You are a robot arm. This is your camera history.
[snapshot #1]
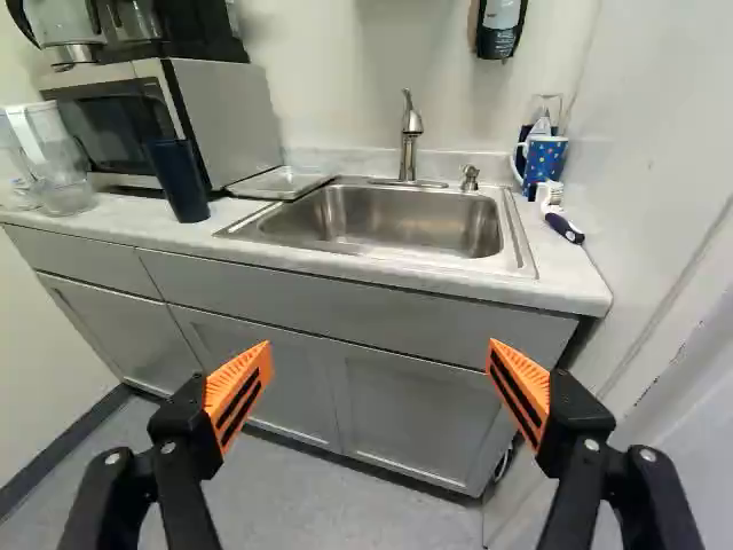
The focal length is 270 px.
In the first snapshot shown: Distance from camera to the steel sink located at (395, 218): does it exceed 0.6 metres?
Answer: Yes.
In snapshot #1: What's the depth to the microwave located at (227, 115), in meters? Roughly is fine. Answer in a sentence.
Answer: I'd say 0.74 metres.
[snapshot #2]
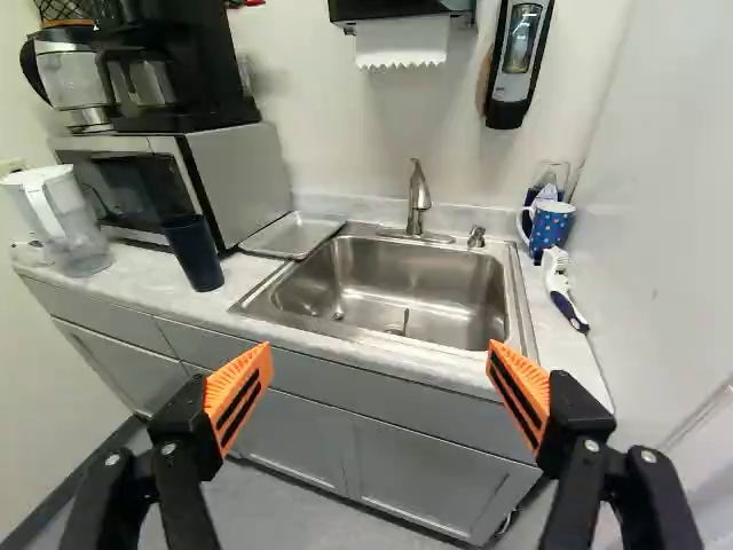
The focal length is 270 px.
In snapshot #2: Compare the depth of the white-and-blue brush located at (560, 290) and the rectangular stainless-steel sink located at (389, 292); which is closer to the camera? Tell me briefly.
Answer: Should be the white-and-blue brush.
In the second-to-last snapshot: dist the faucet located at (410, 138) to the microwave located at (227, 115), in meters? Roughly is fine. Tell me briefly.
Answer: Around 0.51 metres, point to point.
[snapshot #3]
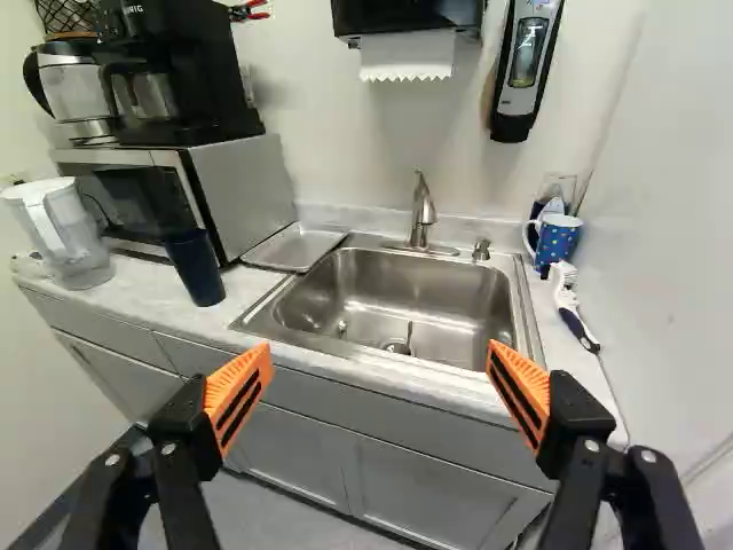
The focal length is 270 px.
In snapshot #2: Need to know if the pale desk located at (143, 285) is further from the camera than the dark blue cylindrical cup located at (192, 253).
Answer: Yes.
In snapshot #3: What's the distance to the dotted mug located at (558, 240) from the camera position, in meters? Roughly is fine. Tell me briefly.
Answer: About 0.67 metres from the camera.
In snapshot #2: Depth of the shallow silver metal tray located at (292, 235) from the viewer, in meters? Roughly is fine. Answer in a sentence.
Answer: The camera is 0.92 metres from the shallow silver metal tray located at (292, 235).
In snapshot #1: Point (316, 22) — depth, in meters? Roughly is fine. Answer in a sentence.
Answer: It's 0.79 metres away.
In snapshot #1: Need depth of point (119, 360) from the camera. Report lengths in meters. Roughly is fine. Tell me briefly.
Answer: 1.05 metres, roughly.
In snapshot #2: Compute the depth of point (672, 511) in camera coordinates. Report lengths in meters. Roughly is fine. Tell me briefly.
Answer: Depth: 0.08 metres.
